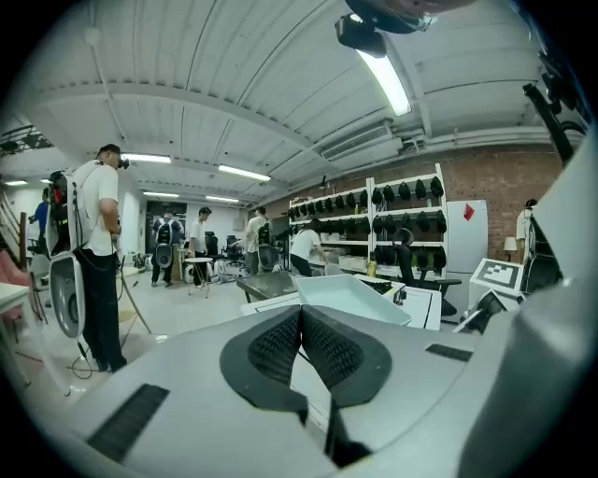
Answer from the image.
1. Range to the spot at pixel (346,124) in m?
1.92 m.
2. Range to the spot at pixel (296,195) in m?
4.36 m.
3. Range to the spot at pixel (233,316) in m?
1.78 m.
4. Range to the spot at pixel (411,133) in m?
1.60 m.
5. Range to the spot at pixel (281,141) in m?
2.45 m.
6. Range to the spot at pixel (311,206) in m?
2.95 m.
